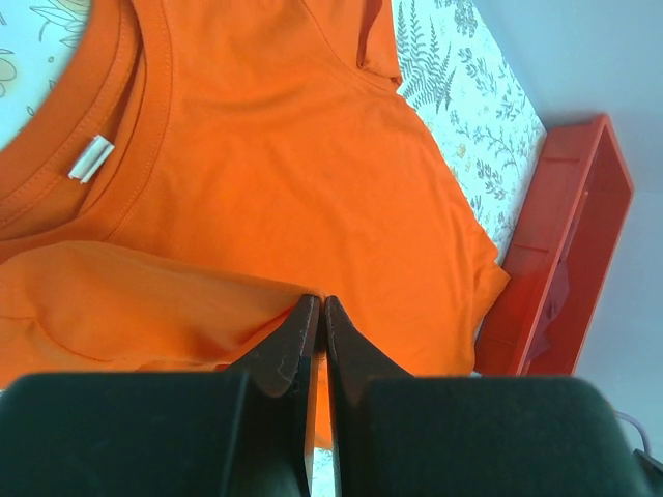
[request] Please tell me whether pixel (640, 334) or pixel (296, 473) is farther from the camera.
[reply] Farther: pixel (640, 334)
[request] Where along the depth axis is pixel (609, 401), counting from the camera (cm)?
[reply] Roughly 71.0cm from the viewpoint.
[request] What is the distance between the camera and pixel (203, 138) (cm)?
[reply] It's about 27.4cm away.
